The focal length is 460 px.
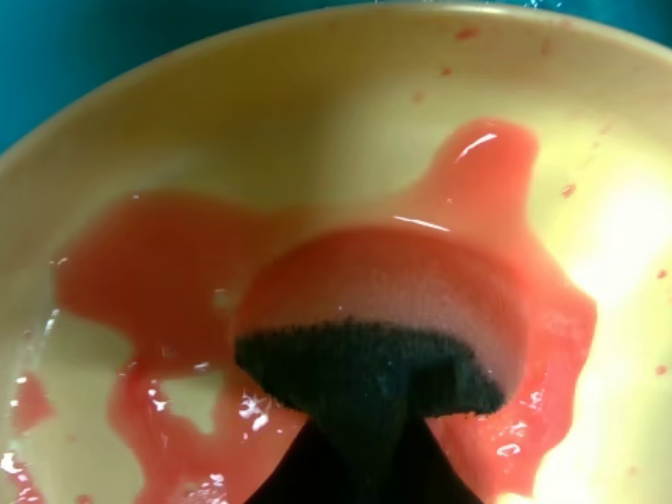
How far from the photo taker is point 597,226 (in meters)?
0.084

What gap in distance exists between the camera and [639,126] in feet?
0.234

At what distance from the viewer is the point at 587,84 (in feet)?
0.215

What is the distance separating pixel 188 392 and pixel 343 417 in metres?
0.033

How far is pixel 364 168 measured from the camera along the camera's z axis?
7.7cm

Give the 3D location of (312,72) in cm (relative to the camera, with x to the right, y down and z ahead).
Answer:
(-0.3, -2.5, 6.2)

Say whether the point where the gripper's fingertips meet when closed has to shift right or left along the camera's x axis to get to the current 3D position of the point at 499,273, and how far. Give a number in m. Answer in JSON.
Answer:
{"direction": "right", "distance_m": 0.027}

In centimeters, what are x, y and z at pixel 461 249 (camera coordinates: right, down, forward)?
(2.4, 0.0, 8.5)

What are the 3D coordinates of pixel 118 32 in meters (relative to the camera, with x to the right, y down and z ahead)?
(-0.034, -0.034, 0.073)

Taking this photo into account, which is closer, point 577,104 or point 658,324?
point 577,104

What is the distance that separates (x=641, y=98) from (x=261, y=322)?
7.4 cm

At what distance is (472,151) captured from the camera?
0.251 feet

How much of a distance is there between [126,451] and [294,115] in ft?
0.256

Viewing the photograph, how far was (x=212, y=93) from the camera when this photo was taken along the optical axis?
6.1cm

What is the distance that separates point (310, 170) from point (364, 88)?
1.7cm

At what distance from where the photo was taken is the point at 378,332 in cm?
8.7

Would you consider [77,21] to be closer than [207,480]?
Yes

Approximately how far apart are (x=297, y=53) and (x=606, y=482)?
119 millimetres

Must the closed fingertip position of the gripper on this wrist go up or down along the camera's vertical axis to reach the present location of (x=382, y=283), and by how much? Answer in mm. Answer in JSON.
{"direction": "up", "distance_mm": 28}

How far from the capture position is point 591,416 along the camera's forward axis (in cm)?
10.0

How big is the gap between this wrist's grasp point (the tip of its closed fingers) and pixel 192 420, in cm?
3.5

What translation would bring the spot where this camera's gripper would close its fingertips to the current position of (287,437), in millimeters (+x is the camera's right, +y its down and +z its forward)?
(-15, 5, 1)

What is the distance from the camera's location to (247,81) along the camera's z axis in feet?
0.201

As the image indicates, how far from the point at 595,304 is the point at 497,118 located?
0.151ft

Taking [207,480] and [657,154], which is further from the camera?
[207,480]
